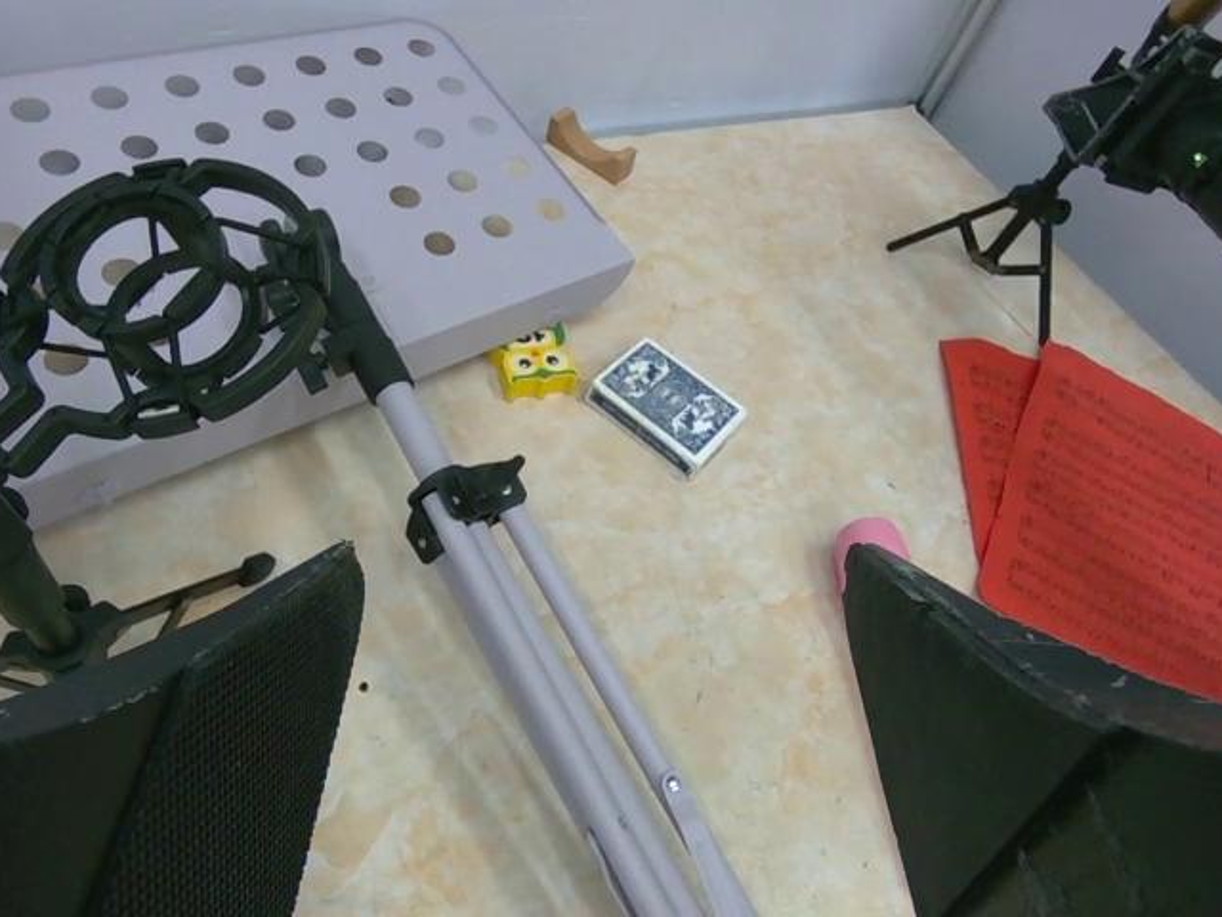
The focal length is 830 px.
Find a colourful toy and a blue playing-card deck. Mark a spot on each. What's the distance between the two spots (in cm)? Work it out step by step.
Colourful toy: at (537, 363), depth ≈ 53.8 cm
Blue playing-card deck: at (653, 396), depth ≈ 54.3 cm
Gap across the image ≈ 7.9 cm
Depth gap = 54.3 - 53.8 = 0.5 cm
Straight-line distance = sqrt(gap across the image^2 + depth gap^2) = sqrt(7.9^2 + 0.5^2) = 7.9 cm
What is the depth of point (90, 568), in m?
0.41
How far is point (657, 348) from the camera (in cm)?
56.9
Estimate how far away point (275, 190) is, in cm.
27.0
